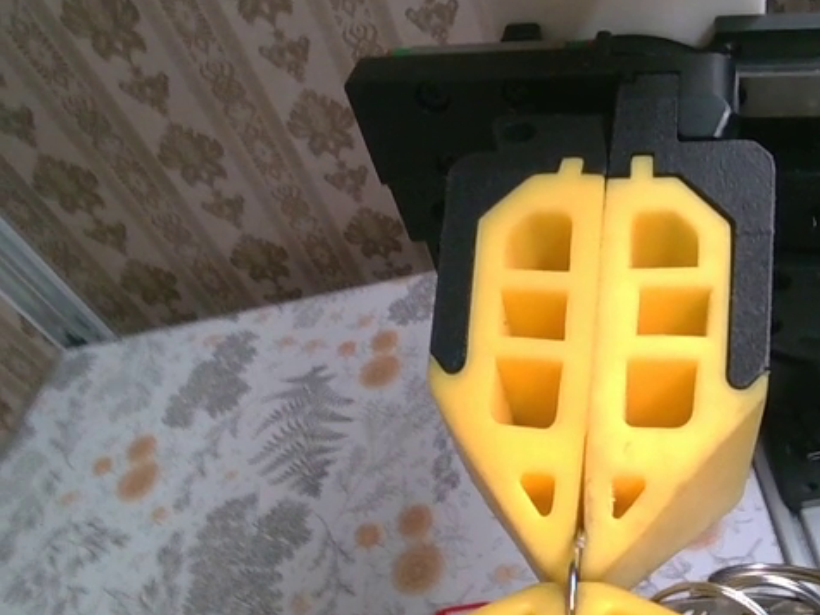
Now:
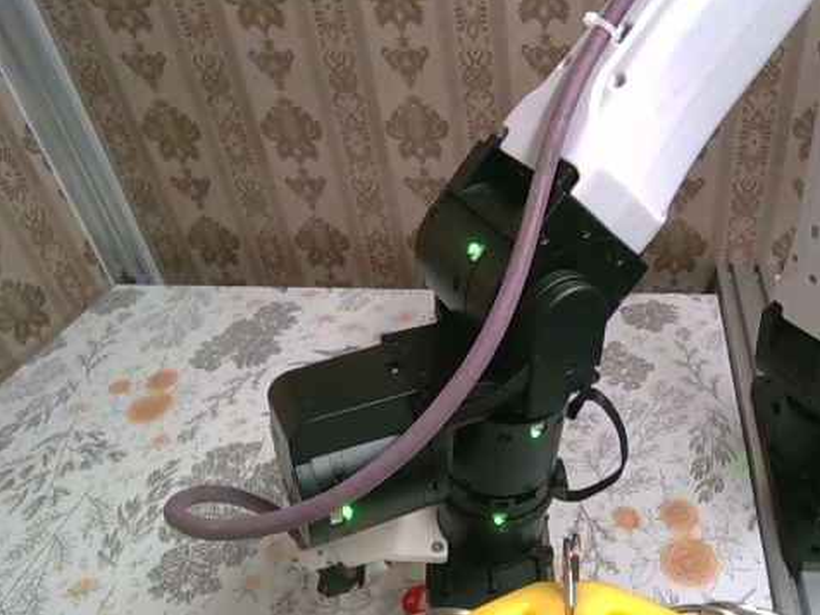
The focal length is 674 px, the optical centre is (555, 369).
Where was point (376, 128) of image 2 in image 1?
[278, 132]
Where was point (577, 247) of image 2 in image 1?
moved
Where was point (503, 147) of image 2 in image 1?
moved
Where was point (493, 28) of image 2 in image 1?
out of view
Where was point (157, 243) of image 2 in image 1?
[93, 297]
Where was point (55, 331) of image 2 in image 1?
[21, 418]
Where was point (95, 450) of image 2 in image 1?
[99, 540]
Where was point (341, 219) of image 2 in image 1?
[272, 231]
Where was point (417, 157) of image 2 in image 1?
[330, 152]
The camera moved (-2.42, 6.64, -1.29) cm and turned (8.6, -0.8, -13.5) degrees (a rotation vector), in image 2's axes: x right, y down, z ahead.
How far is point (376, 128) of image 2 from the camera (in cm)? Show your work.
In image 1: (278, 132)
Lens distortion: small
Without the rotation = (278, 132) rotated by (-8.6, 0.8, 13.5) degrees = (349, 188)
Shift in y = 188 - 128 = 60 px
Pixels from centre = 188 - 369 = -181 px
Depth = (focal length · move down - pixels from centre · move ahead) / shift = (674 · 6.64 - (-181) · (-1.29)) / 60 = (4475.36 - 233.49) / 60 = 4241.87 / 60 = 70.7 cm
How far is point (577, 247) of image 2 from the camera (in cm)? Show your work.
In image 1: it moved, so can't triangulate
Depth by eye ≈ 24.4 cm
